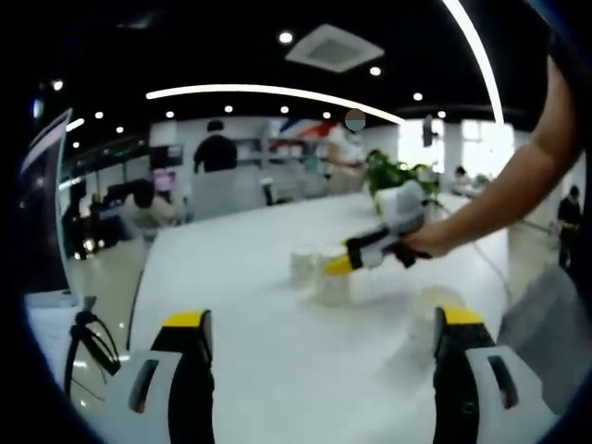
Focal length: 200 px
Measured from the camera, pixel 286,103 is 200.1 inches away.
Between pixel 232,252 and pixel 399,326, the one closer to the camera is pixel 399,326.
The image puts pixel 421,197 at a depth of 10.4 inches.
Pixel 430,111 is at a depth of 161.0 inches.
